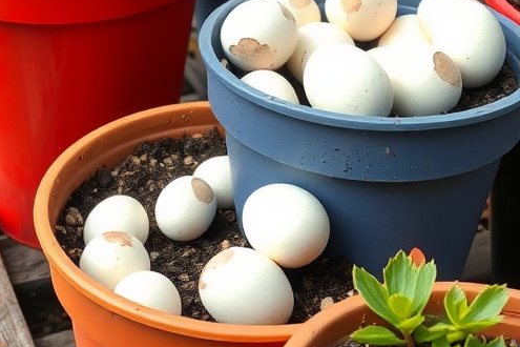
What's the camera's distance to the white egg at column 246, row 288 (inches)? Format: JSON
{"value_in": 37.3}
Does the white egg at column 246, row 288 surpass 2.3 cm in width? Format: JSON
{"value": true}
